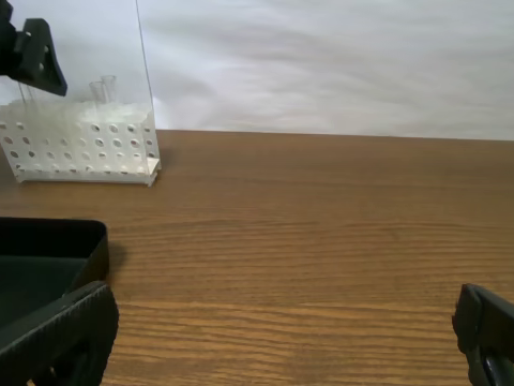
fingertips → the tray @ (8, 269):
34.7 cm
